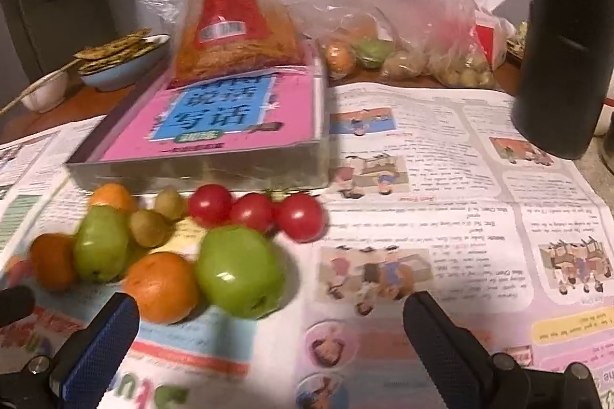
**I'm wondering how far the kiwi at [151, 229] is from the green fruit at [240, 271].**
85mm.

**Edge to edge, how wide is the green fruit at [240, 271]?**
45mm.

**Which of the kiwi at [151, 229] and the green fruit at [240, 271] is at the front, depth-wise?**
The green fruit.

